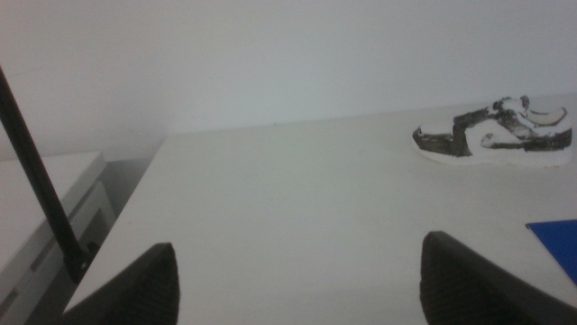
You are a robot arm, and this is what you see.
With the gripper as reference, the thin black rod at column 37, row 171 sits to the left.
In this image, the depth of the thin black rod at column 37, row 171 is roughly 42.2 cm.
